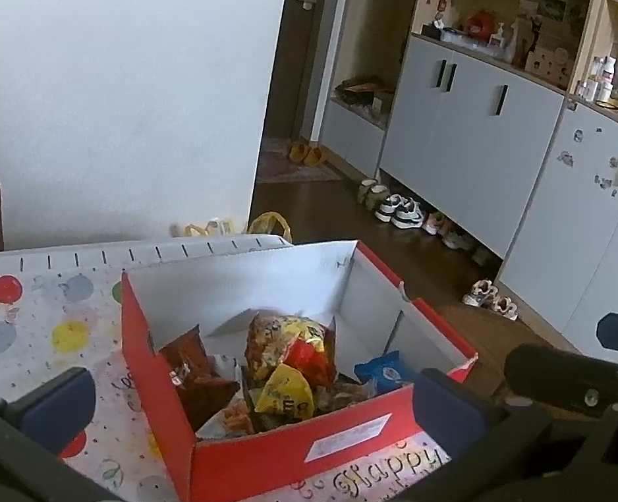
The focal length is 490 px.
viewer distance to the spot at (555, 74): 1882 millimetres.
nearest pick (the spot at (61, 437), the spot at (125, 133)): The spot at (61, 437).
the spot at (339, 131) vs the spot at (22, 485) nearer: The spot at (22, 485).
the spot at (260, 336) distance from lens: 488 millimetres.
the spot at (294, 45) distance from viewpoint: 2968 millimetres.
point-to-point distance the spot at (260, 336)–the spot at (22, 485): 431 millimetres.
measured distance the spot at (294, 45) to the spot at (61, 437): 3170 millimetres.
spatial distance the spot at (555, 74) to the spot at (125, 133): 1782 millimetres.
